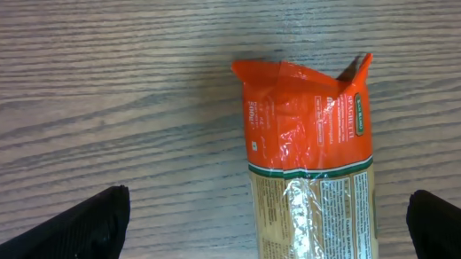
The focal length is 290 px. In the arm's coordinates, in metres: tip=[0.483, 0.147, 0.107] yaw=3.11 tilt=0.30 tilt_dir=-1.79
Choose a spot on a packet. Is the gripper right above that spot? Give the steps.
Packet: pixel (310, 171)
Where the gripper would land: (264, 140)
Offset right in the picture ≈ 0.027 m
Offset up in the picture ≈ -0.017 m
Picture right, in the arm's axes = (cos(yaw), sin(yaw)) = (cos(3.11), sin(3.11)) = (-1.000, 0.032)
Picture up, in the arm's axes = (-sin(yaw), cos(yaw)) = (-0.032, -1.000)
Move = offset right × picture right + offset up × picture up = 0.027 × (-1.000, 0.032) + (-0.017) × (-0.032, -1.000) = (-0.026, 0.018) m
Goal = tip + move = (0.483, 0.147) + (-0.026, 0.018) = (0.457, 0.165) m
Distance to move = √((-0.026)² + 0.018²) = 0.032 m
Lined up (within 0.02 m)? 0.032 ≥ 0.02, so no
